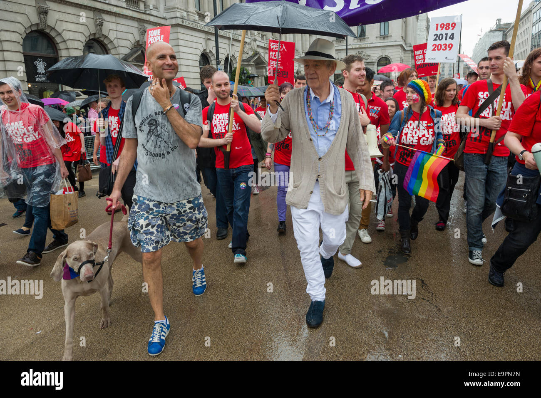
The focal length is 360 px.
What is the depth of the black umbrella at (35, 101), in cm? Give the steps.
Opposite edges: (25, 96), (44, 103)
Real size: about 36.3 cm
Apparent size = sqrt((44 - 25)^2 + (103 - 96)^2) = 20 px
Distance from the camera = focal length * real size / apparent size = 360 * 36.3 / 20 = 653.4 cm
